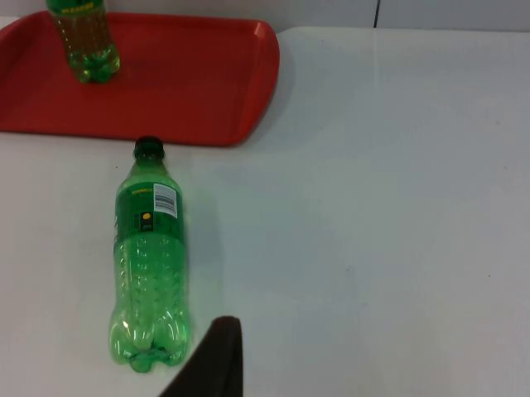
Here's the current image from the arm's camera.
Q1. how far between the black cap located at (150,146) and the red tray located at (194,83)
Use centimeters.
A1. 16.8 centimeters

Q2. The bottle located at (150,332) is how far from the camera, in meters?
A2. 0.386 meters

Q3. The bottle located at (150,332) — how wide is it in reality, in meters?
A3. 0.060 meters

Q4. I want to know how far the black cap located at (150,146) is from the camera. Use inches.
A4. 20.3 inches

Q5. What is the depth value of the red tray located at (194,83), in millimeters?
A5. 649 millimeters

